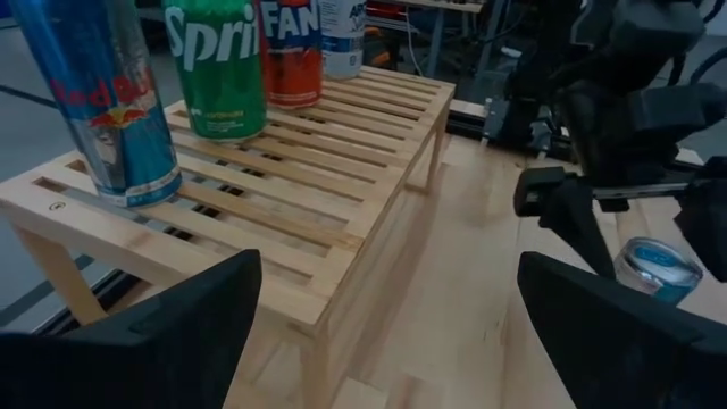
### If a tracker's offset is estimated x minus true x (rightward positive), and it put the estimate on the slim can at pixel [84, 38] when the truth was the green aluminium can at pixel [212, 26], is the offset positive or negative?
negative

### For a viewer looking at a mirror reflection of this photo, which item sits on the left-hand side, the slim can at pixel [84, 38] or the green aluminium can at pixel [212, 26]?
the green aluminium can

